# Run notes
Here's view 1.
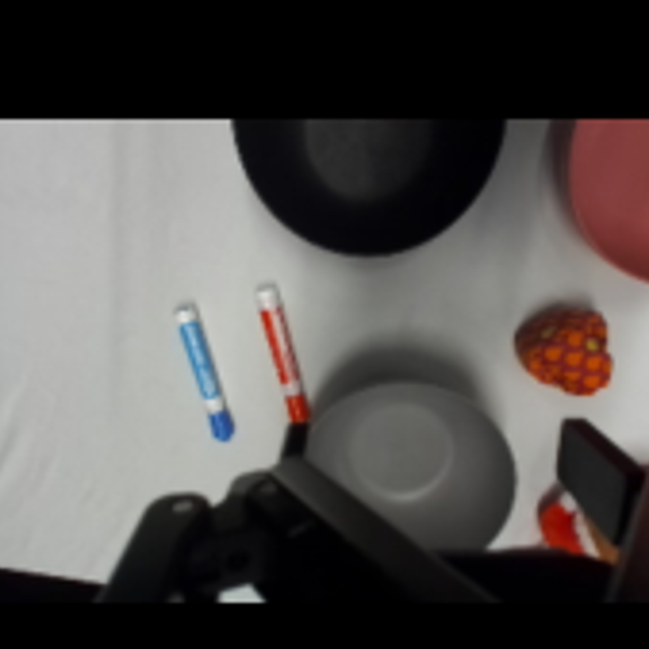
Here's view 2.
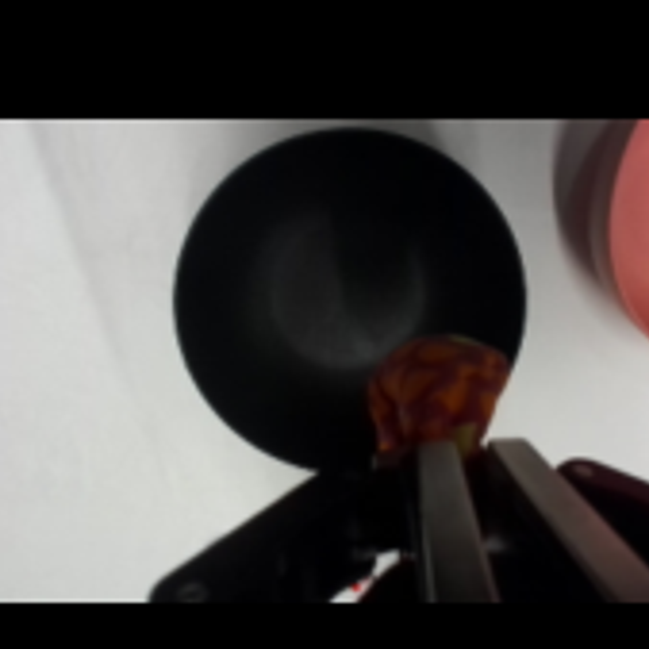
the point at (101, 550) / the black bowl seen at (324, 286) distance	10.1 inches
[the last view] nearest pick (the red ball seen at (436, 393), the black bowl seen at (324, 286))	The red ball
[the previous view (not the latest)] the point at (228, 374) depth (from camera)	16.3 inches
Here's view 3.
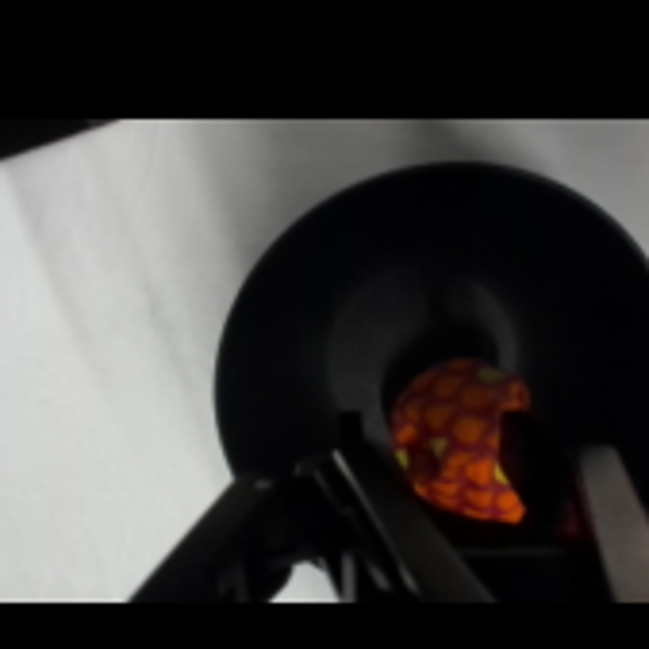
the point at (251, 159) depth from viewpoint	8.8 inches
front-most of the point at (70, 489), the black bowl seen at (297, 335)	The black bowl seen at (297, 335)
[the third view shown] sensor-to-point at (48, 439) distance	9.9 inches
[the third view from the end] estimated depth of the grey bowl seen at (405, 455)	16.1 inches
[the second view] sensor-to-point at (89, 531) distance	13.1 inches
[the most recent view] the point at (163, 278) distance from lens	9.2 inches
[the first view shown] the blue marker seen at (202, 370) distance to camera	15.8 inches
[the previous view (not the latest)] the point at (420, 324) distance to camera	11.4 inches
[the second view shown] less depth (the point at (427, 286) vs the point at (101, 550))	The point at (427, 286)
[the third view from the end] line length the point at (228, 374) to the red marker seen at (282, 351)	2.3 inches
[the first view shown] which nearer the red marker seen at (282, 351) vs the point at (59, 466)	The red marker seen at (282, 351)
